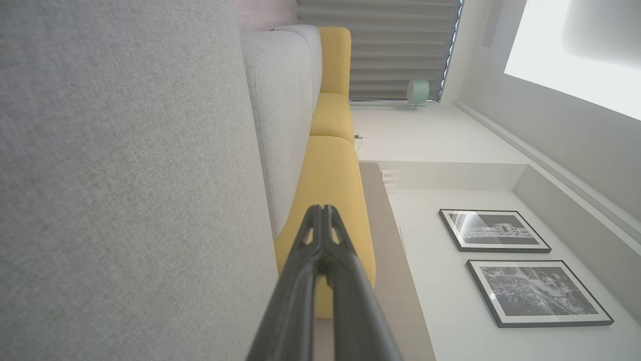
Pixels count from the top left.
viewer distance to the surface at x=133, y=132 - 148 millimeters
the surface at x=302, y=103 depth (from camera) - 1002 millimeters
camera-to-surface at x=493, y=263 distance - 1428 millimeters
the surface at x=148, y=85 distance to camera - 159 millimeters
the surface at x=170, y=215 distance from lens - 184 millimeters
